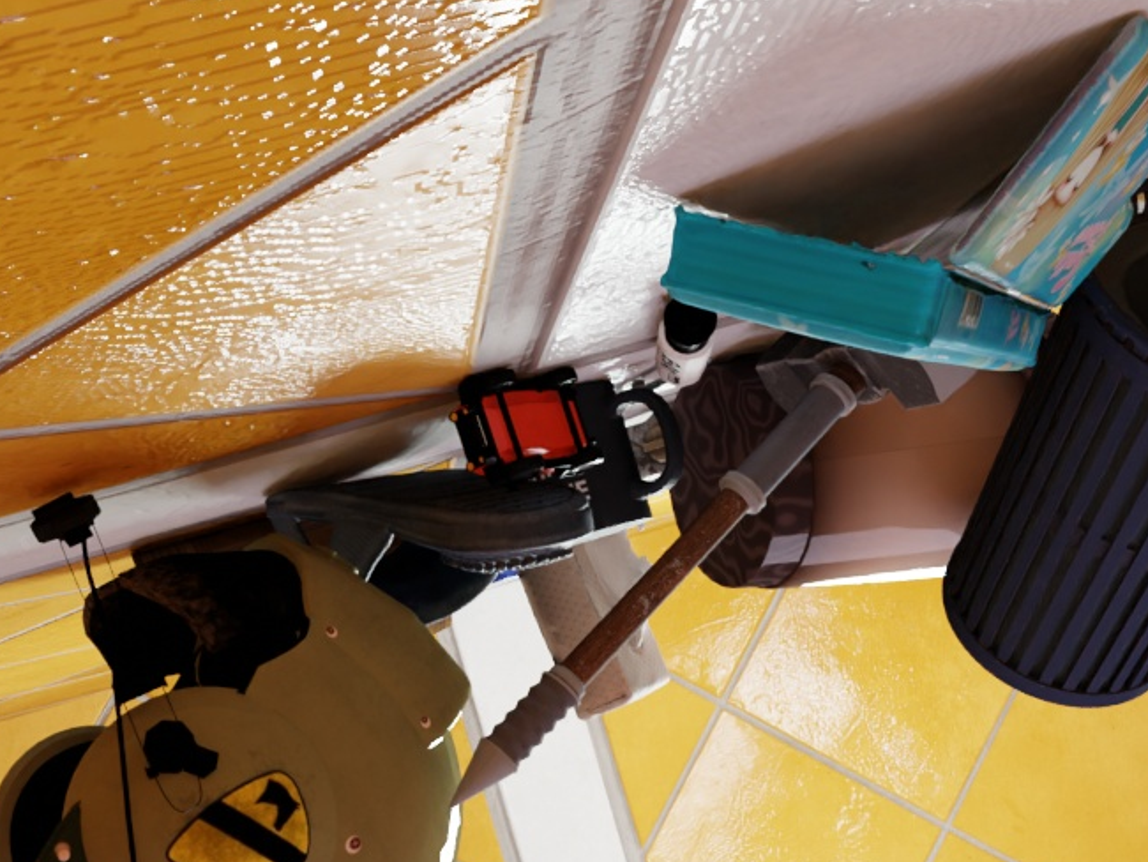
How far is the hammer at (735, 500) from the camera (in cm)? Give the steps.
Edge pixels: (454, 797), (955, 366)
Physical size across the view: about 30.7 cm
Apparent size = sqrt((955 - 454)^2 + (797 - 366)^2) = 661 px
Focal length: about 1620 px
Depth = focal length * physical size / apparent size = 1620 * 30.7 / 661 = 75.2 cm
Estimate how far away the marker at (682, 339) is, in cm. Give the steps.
Edge pixels: (673, 299), (673, 389)
Physical size across the view: about 4.1 cm
Apparent size = 389 - 299 = 90 px
Depth = focal length * physical size / apparent size = 1620 * 4.1 / 90 = 73.8 cm
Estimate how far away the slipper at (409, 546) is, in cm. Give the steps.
Edge pixels: (274, 530), (586, 493)
Physical size across the view: about 16.6 cm
Apparent size = sqrt((586 - 274)^2 + (530 - 493)^2) = 314 px
Depth = focal length * physical size / apparent size = 1620 * 16.6 / 314 = 85.6 cm
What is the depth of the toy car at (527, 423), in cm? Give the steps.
Edge pixels: (452, 419), (596, 419)
Physical size across the view: about 6.8 cm
Apparent size = 596 - 452 = 144 px
Depth = focal length * physical size / apparent size = 1620 * 6.8 / 144 = 76.5 cm
